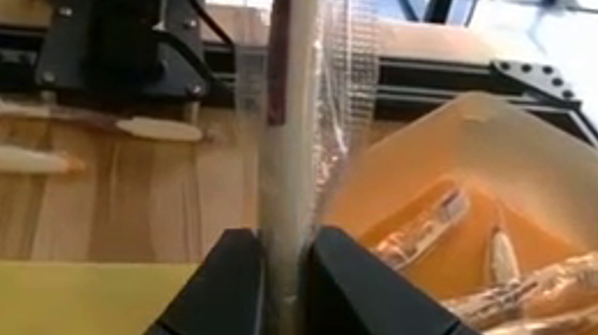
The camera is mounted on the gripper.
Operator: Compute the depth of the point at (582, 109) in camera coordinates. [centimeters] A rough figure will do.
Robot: The point at (582, 109) lies at roughly 64 cm from the camera.
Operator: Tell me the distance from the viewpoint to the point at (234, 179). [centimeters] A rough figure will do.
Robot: The point at (234, 179) appears at a camera distance of 51 cm.
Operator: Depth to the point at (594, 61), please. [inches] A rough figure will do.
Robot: From the lens, the point at (594, 61) is about 113 in away.
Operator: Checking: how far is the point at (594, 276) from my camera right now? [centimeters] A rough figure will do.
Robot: The point at (594, 276) appears at a camera distance of 47 cm.
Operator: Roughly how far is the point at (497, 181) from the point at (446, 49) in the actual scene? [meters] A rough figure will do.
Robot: Taking depth into account, the point at (497, 181) and the point at (446, 49) are 0.20 m apart.
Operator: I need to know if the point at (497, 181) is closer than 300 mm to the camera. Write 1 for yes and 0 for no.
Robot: 0
